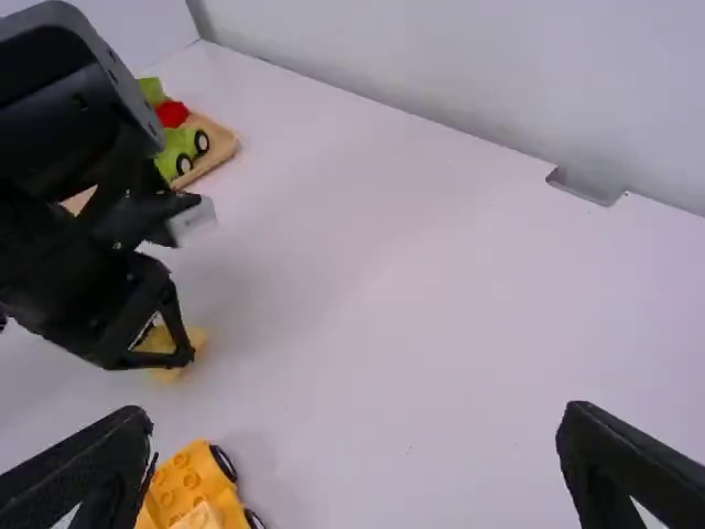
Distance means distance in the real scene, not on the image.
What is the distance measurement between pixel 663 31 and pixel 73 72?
0.392 metres

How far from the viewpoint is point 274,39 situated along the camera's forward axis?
2.290ft

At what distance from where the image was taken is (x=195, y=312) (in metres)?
0.380

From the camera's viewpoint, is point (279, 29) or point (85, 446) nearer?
point (85, 446)

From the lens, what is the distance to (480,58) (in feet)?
1.474

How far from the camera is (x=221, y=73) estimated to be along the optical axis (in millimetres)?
708

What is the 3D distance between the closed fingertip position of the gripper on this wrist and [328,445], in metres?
0.209

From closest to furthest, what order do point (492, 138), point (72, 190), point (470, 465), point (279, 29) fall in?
point (72, 190)
point (470, 465)
point (492, 138)
point (279, 29)

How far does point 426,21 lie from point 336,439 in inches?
17.15

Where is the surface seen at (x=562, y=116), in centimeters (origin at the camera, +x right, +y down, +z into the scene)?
(20.5, -15.1, 42.2)

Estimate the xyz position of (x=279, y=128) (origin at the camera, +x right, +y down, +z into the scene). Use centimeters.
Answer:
(-9.7, -18.4, 56.2)

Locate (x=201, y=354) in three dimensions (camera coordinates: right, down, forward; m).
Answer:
(-0.124, 0.069, 0.350)

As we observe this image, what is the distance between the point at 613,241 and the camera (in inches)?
14.15

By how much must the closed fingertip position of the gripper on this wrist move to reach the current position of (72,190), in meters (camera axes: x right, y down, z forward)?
(-0.129, -0.071, 0.101)

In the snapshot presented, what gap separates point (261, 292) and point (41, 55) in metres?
0.245

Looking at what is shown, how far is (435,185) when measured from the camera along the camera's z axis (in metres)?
0.440

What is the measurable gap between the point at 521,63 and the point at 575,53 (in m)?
0.053

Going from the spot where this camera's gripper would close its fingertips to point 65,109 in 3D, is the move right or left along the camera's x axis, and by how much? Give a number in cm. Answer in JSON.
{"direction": "left", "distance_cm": 11.9}

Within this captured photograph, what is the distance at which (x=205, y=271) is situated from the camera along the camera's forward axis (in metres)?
0.411

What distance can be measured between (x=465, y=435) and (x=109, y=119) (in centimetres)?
26.2

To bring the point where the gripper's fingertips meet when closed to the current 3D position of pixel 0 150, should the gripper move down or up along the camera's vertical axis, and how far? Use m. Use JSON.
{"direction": "up", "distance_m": 0.083}

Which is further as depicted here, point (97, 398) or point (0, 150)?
point (97, 398)

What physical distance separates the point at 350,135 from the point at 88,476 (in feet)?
1.627

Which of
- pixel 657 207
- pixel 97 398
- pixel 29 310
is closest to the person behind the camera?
pixel 29 310

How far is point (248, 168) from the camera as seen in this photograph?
513 mm

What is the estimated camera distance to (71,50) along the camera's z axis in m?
0.168

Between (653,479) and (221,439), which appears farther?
(221,439)
